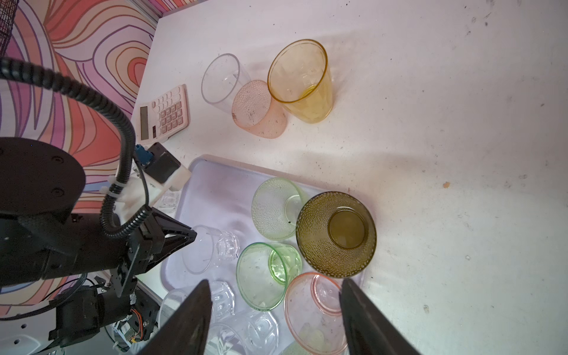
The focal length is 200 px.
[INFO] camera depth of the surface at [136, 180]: 21 cm
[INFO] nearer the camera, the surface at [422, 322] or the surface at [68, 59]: the surface at [422, 322]
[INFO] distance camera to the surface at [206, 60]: 50 cm
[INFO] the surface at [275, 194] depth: 27 cm
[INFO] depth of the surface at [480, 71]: 24 cm
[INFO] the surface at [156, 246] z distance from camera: 22 cm
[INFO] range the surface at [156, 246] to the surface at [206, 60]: 45 cm
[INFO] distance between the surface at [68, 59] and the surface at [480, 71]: 88 cm
